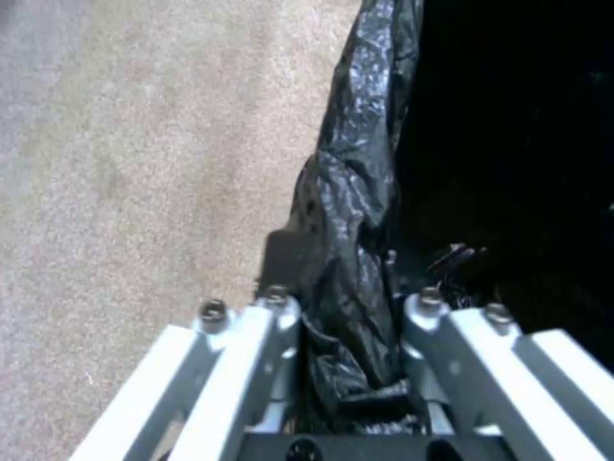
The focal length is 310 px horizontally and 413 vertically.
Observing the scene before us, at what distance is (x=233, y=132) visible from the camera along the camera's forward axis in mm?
375

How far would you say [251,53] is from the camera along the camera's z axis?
0.404 metres

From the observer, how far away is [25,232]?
1.031 ft

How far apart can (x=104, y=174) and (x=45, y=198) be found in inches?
2.32

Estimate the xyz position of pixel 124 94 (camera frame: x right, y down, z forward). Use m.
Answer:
(-0.215, -0.119, 0.364)

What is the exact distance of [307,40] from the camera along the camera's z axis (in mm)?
421

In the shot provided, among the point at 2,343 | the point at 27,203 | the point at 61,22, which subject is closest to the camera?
the point at 2,343

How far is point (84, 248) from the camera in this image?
320 millimetres

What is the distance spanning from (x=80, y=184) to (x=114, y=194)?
36 mm

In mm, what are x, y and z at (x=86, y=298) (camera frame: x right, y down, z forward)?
(-222, 51, 310)

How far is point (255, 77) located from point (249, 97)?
2.3 centimetres

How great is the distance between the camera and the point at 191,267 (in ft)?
1.094

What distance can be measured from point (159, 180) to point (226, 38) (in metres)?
0.166

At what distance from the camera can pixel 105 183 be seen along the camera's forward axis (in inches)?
13.31

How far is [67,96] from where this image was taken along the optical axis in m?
0.351

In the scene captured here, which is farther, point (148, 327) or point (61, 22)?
point (61, 22)

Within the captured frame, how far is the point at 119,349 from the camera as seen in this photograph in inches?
12.00

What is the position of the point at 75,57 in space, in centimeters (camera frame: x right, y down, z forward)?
(-27.2, -15.1, 36.3)

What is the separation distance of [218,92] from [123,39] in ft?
0.412

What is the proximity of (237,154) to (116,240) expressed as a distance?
147 mm

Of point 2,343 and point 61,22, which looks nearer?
point 2,343

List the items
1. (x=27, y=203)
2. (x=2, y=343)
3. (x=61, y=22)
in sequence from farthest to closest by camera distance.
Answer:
(x=61, y=22) → (x=27, y=203) → (x=2, y=343)
